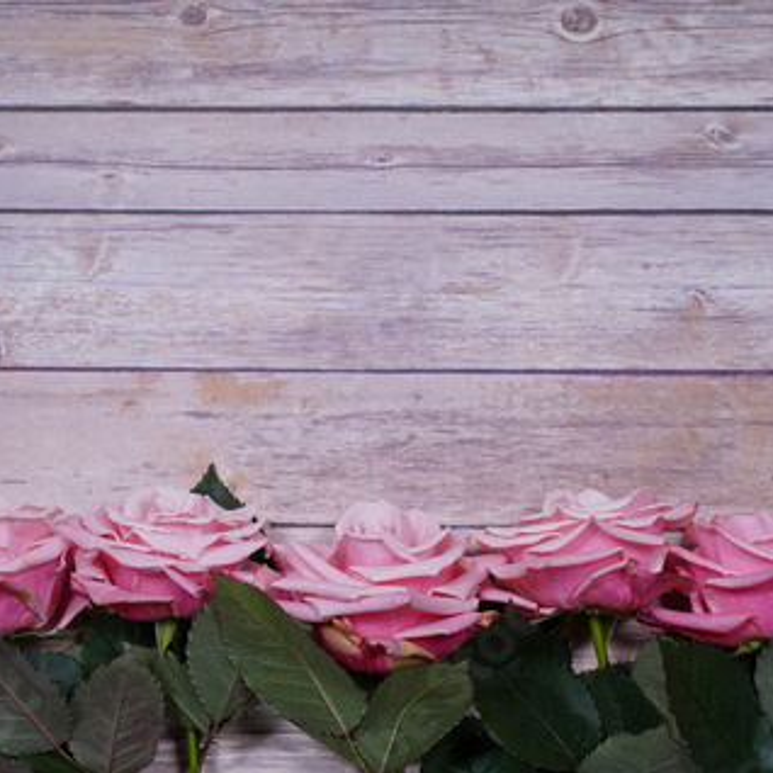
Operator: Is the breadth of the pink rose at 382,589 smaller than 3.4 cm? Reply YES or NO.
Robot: NO
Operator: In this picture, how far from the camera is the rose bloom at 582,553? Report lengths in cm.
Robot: 32.1
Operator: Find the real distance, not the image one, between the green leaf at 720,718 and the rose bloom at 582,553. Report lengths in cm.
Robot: 5.8
